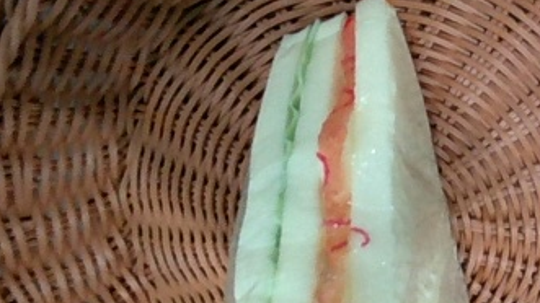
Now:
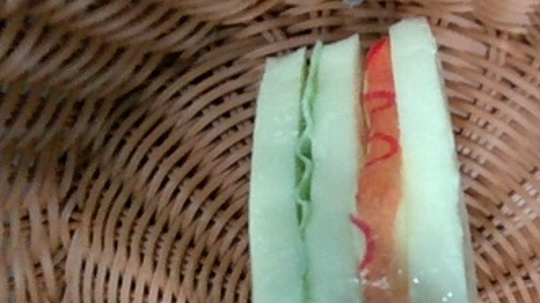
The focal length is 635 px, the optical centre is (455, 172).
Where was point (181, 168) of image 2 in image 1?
[234, 71]
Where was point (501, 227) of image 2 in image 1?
[499, 138]
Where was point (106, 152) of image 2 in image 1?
[172, 54]
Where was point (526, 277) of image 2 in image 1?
[516, 184]
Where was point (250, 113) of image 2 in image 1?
[296, 27]
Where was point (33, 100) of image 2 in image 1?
out of view
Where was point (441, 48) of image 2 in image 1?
out of view
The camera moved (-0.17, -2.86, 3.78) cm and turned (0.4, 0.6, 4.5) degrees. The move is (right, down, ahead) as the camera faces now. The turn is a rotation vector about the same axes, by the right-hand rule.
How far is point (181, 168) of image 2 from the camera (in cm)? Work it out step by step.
Same point in image 1: (234, 71)
Lens distortion: small
Corrected for the turn = (234, 71) rotated by (-0.4, -0.6, -4.5) degrees = (220, 93)
Disparity in y = 93 − 168 = -75 px
Pixels from centre = 93 − 172 = -79 px
Depth = (focal length × move down − pixels from centre × move ahead) ÷ disparity = (635 × (-2.86) − (-79) × 3.78) ÷ (-75) = (-1816.1 − (-298.62)) ÷ (-75) = -1517.48 ÷ (-75) = 20.2 cm
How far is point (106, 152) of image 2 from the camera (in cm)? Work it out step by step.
Same point in image 1: (172, 54)
Lens distortion: small
Corrected for the turn = (172, 54) rotated by (-0.4, -0.6, -4.5) degrees = (156, 81)
Disparity in y = 81 − 152 = -71 px
Pixels from centre = 81 − 172 = -91 px
Depth = (focal length × move down − pixels from centre × move ahead) ÷ disparity = (635 × (-2.86) − (-91) × 3.78) ÷ (-71) = (-1816.1 − (-343.98)) ÷ (-71) = -1472.12 ÷ (-71) = 20.7 cm
